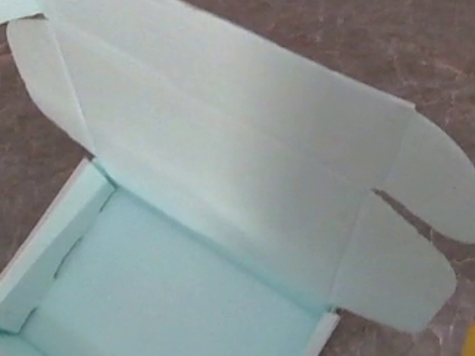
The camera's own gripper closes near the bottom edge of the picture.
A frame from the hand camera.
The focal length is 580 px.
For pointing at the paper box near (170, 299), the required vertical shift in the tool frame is down.
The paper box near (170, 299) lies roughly 22.7 cm from the fingertips.
